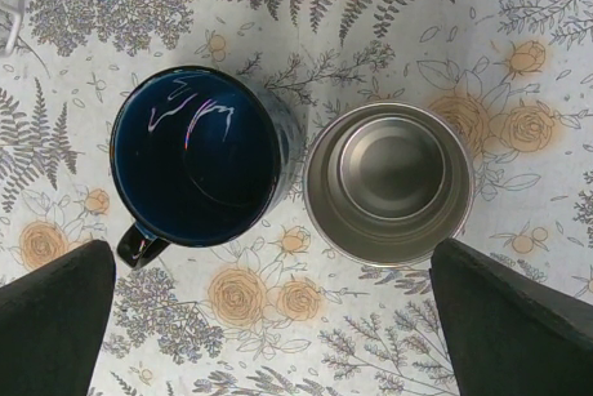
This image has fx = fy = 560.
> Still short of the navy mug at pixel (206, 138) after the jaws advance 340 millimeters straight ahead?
no
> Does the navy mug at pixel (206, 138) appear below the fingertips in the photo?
no
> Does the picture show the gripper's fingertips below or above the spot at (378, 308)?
above
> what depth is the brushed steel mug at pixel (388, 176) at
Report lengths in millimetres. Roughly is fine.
336
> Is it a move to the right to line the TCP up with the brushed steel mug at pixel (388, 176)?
yes
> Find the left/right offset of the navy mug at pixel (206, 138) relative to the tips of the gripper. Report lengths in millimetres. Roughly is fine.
left: 42
